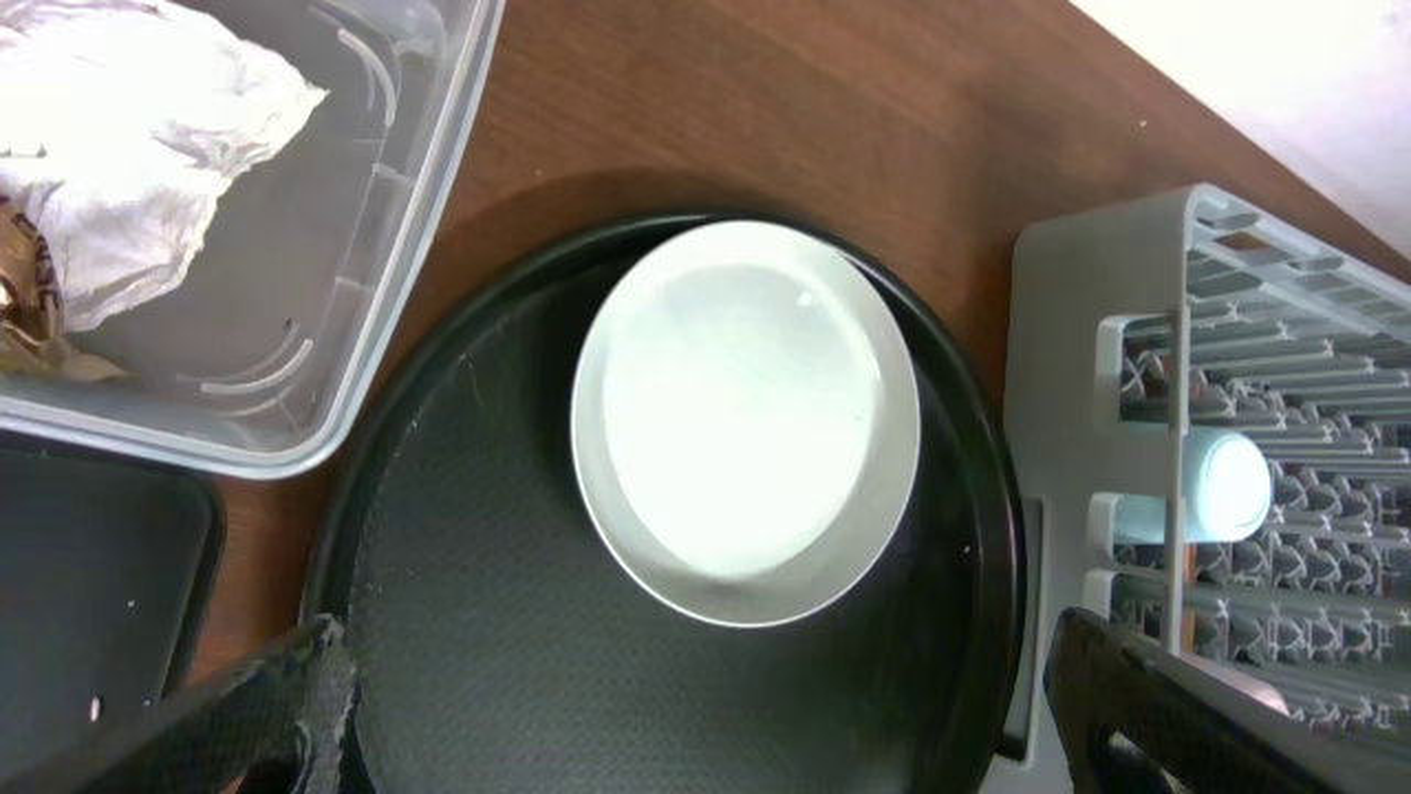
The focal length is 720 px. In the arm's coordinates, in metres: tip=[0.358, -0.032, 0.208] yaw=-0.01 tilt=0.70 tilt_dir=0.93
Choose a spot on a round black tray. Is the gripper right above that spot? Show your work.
Round black tray: at (442, 596)
Spot straight below the gripper: (465, 523)
Gap right in the image ≈ -0.008 m
Gap up in the image ≈ -0.028 m
Image right, in the arm's axes = (cos(yaw), sin(yaw)) = (cos(-0.01), sin(-0.01)) = (1.000, -0.010)
Image up, in the arm's axes = (-sin(yaw), cos(yaw)) = (0.010, 1.000)
Move = gap right · image right + gap up · image up = -0.008 · (1.000, -0.010) + (-0.028) · (0.010, 1.000) = (-0.008, -0.028) m
New position = tip + move = (0.358, -0.032) + (-0.008, -0.028) = (0.350, -0.060) m
Distance to move = √((-0.008)² + (-0.028)²) = 0.029 m
Lined up (within 0.02 m)? 0.029 ≥ 0.02, so no
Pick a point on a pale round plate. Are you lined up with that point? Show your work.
Pale round plate: at (746, 420)
Spot straight below the gripper: (465, 523)
Gap right in the image ≈ 0.131 m
Gap up in the image ≈ 0.046 m
Image right, in the arm's axes = (cos(yaw), sin(yaw)) = (cos(-0.01), sin(-0.01)) = (1.000, -0.010)
Image up, in the arm's axes = (-sin(yaw), cos(yaw)) = (0.010, 1.000)
Move = gap right · image right + gap up · image up = 0.131 · (1.000, -0.010) + 0.046 · (0.010, 1.000) = (0.131, 0.045) m
New position = tip + move = (0.358, -0.032) + (0.131, 0.045) = (0.489, 0.013) m
Distance to move = √(0.131² + 0.045²) = 0.139 m
Lined up (within 0.02 m)? 0.139 ≥ 0.02, so no
